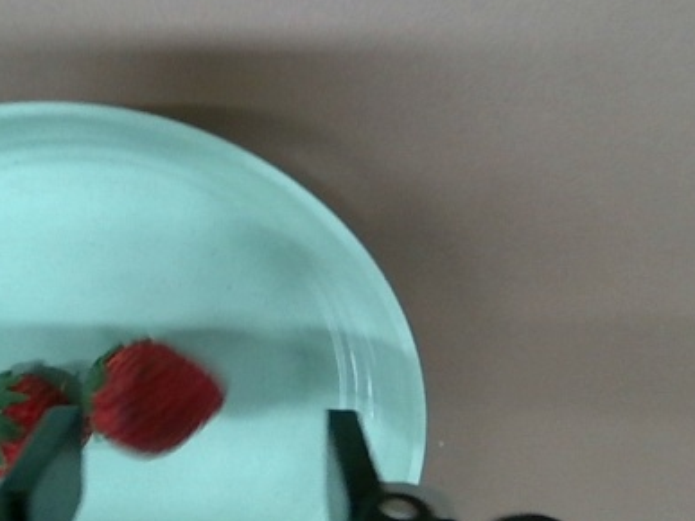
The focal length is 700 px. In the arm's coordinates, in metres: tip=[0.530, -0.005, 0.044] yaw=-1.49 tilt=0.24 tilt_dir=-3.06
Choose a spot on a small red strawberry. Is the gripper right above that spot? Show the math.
Small red strawberry: at (151, 396)
Spot straight below the gripper: (208, 372)
Error right in the image: about -0.015 m
Error up in the image: about 0.000 m
Image right, in the arm's axes = (cos(yaw), sin(yaw)) = (cos(-1.49), sin(-1.49)) = (0.081, -0.997)
Image up, in the arm's axes = (-sin(yaw), cos(yaw)) = (0.997, 0.081)
Move = error right * image right + error up * image up = -0.015 * (0.081, -0.997) + 0.000 * (0.997, 0.081) = (-0.001, 0.015) m
Goal = tip + move = (0.530, -0.005) + (-0.001, 0.015) = (0.529, 0.010) m
Distance to move = sqrt((-0.001)^2 + 0.015^2) = 0.015 m
Lined up (within 0.02 m)? 0.015 < 0.02, so yes
